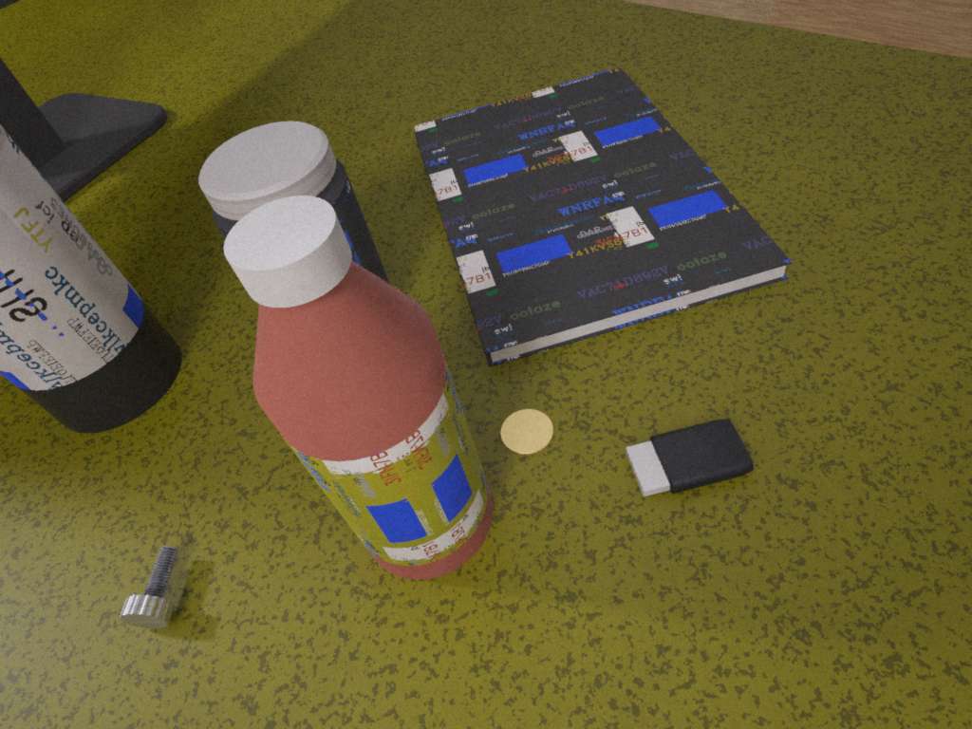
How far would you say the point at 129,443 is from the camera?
34.6 cm

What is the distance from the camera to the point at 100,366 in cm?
32.8

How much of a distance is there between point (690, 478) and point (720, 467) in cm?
1.4

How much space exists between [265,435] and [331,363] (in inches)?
6.98

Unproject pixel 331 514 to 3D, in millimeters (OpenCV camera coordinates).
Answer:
(-72, 69, 297)

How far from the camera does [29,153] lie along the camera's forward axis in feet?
1.784

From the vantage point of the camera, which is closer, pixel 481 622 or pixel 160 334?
pixel 481 622

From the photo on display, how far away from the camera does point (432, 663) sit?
0.247 metres

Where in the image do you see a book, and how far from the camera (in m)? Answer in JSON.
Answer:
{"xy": [585, 216], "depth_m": 0.383}

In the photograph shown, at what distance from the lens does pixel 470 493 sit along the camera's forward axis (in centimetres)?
24.7

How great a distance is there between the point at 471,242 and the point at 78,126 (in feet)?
1.473

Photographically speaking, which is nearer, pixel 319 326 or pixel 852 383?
pixel 319 326

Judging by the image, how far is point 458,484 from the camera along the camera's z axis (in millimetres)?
236

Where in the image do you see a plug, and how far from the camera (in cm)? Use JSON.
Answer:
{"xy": [689, 457], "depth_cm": 27.4}

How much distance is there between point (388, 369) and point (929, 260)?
0.303 metres

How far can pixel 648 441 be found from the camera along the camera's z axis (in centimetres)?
28.5

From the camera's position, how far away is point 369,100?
0.551 m

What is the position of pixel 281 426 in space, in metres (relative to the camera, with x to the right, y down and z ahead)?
(-0.061, 0.019, 0.190)

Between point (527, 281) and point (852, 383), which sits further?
point (527, 281)
